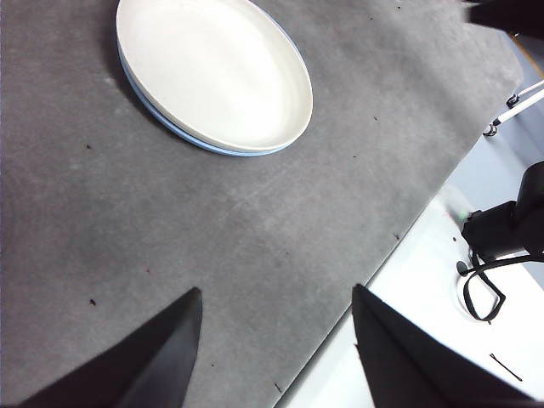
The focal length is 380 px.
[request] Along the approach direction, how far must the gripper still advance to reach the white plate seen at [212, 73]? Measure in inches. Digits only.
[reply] 12.3
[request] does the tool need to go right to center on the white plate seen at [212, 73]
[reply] No.
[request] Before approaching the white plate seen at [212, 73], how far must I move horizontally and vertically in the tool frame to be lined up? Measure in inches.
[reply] 2.7 to the left / 2.3 up
